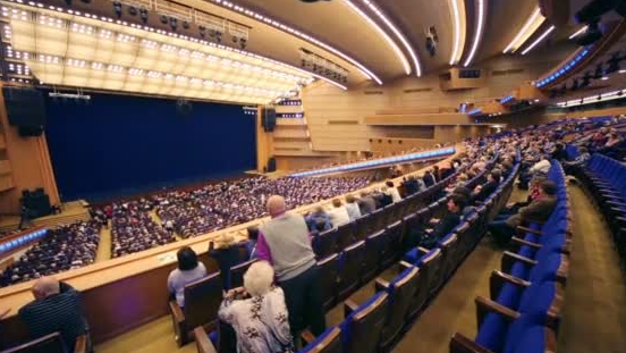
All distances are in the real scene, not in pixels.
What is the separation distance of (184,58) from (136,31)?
3583 millimetres

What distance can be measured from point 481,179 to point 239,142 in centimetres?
2494

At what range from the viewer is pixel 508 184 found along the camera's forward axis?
4.96 m

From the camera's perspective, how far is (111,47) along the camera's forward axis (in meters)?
13.4

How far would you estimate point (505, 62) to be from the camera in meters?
18.6

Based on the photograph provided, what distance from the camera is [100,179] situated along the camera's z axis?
18.6 metres

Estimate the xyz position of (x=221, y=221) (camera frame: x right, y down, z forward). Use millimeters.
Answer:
(-4514, 2233, 13097)

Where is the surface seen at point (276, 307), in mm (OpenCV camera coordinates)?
(-197, 695, 1423)

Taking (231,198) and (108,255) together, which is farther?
(231,198)

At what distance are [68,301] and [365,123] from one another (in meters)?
25.6

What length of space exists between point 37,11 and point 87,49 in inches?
127

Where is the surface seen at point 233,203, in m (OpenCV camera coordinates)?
(-5.10, 1.72, 16.88)

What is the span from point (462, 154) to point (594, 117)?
17479mm

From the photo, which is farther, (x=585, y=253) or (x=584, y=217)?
(x=584, y=217)

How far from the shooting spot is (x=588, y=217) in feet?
14.2

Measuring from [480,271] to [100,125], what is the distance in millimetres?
23675

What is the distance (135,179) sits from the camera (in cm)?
2047

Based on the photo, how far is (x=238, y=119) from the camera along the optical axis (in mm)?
27300

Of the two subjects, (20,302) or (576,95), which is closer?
(20,302)

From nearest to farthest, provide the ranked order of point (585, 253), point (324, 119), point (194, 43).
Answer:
point (585, 253), point (194, 43), point (324, 119)

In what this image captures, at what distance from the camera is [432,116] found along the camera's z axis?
68.4 feet

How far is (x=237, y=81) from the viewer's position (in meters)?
20.8

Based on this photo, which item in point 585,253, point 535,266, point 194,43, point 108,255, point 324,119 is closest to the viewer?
point 535,266
